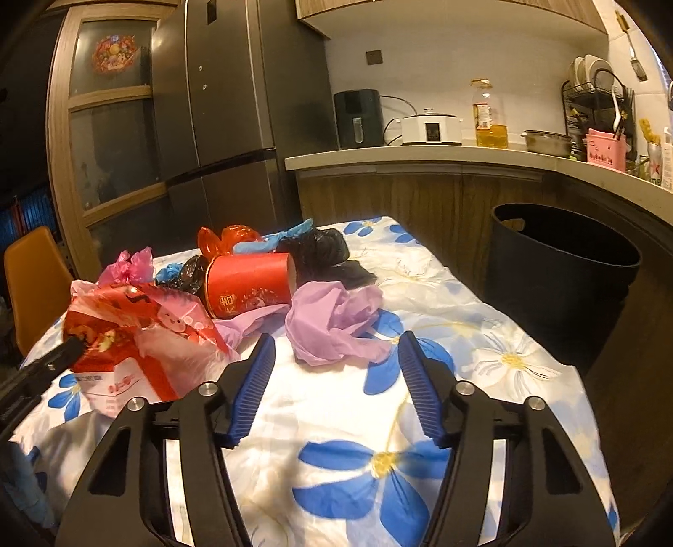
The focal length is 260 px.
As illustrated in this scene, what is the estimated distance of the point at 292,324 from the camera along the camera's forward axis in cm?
19.4

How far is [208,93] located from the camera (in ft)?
2.468

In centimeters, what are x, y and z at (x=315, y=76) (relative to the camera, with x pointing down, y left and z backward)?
(-100.2, 9.9, -102.8)

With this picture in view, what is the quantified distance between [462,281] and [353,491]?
914 mm

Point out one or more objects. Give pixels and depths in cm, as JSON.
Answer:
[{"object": "crumpled lilac plastic bag", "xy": [332, 324], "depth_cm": 20.2}]

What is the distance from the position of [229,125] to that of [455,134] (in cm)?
90.1

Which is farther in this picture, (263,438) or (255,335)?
(255,335)

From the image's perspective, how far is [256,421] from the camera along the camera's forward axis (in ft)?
0.514

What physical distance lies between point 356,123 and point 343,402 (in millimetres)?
1136

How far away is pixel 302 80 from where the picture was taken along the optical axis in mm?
934

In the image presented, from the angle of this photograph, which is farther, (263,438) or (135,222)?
(135,222)

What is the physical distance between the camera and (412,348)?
0.333 ft

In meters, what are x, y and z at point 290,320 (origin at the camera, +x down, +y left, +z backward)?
(0.035, 0.034, -0.196)

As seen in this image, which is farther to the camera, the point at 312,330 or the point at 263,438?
the point at 312,330

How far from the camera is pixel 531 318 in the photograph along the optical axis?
0.689 ft

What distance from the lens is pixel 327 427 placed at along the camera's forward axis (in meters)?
0.152

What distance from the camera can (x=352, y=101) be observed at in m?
1.002

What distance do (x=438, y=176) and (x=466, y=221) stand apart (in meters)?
0.182
